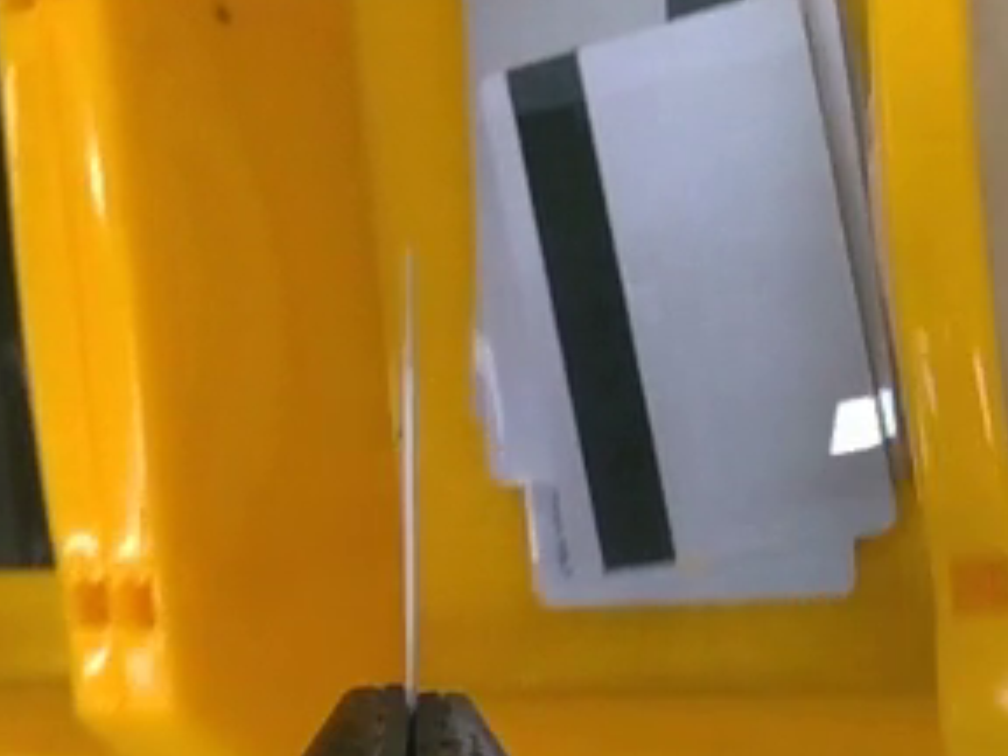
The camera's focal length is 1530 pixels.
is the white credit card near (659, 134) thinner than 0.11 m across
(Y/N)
Y
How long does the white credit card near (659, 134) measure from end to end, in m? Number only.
0.083
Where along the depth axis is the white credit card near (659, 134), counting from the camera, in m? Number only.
0.233
